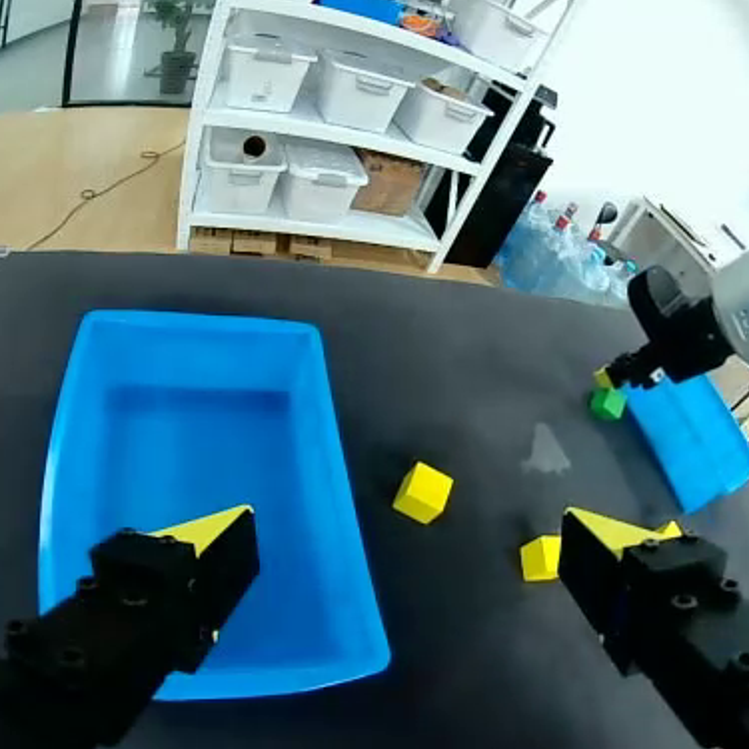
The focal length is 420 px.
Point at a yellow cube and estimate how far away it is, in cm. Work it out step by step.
Location: (424, 490)
Opposite edges: (412, 518), (436, 469)
Apparent size = √((436 - 412)² + (518 - 469)²) = 55 px
Actual size ≈ 4.0 cm
Depth = focal length × actual size / apparent size = 420 × 4.0 / 55 = 30.5 cm
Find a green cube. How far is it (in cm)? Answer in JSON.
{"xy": [608, 400], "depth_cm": 46.9}
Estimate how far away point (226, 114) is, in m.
1.08
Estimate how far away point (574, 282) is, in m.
1.74
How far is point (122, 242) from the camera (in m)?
1.29
